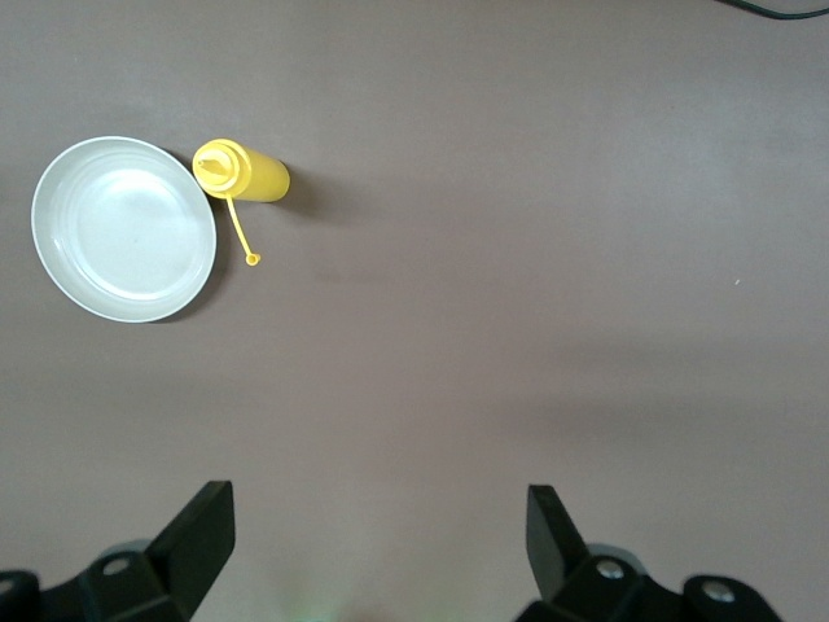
range to the yellow plastic squeeze bottle from gripper tips (centimeters): 32.8
